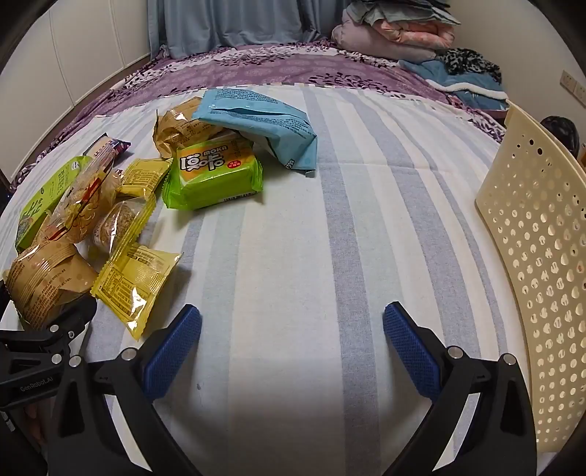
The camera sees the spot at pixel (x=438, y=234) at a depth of 140 mm.
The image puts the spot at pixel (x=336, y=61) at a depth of 721 mm.
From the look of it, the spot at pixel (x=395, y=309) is 98 mm from the camera.
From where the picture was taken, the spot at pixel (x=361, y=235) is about 140 mm away.
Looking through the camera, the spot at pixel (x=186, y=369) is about 92 mm away.
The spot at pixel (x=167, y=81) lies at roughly 627 mm from the camera.
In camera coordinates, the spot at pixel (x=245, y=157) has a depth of 149 mm.
